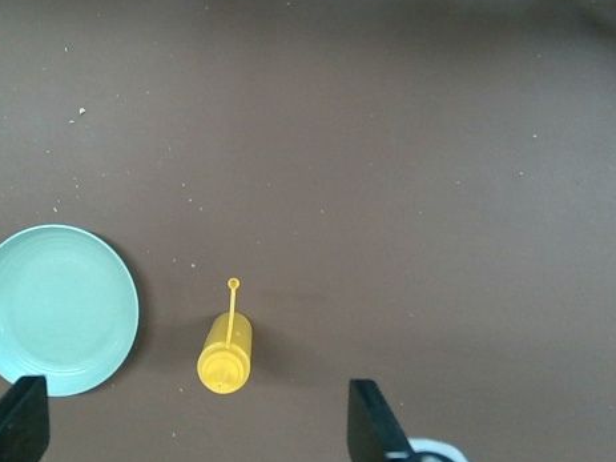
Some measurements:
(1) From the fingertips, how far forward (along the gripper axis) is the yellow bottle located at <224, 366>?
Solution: 28.1 cm.
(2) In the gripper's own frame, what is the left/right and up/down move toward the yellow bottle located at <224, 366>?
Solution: Right by 0.1 cm and down by 11.8 cm.
